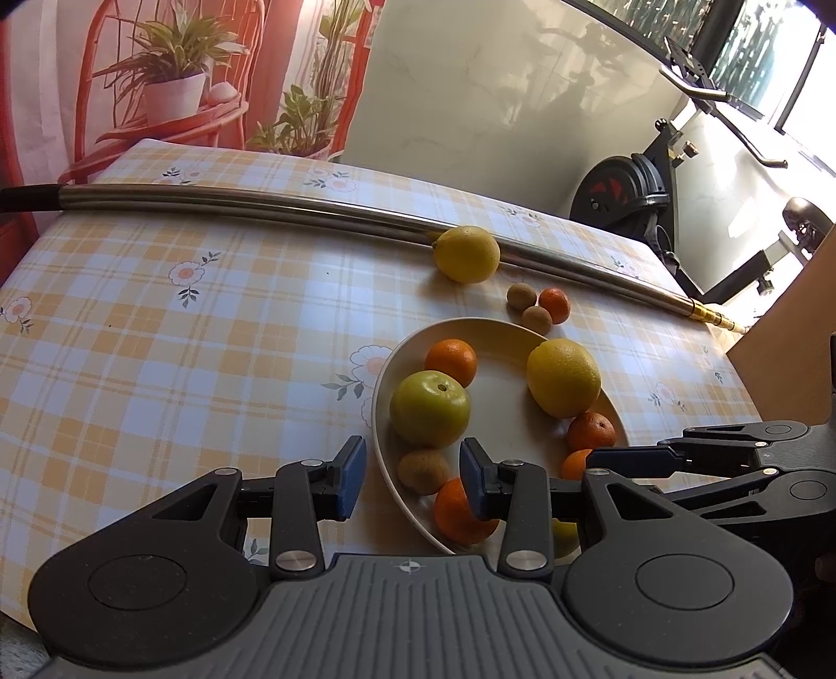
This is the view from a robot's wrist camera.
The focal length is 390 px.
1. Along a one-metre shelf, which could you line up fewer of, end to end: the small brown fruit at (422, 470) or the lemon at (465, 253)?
the lemon
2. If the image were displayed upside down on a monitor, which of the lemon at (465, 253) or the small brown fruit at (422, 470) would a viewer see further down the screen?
the lemon
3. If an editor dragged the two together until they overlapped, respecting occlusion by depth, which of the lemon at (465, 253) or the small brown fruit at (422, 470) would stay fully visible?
the small brown fruit
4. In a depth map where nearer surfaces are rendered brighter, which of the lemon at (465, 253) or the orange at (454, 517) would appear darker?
the lemon
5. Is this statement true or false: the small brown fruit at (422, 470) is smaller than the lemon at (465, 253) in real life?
true
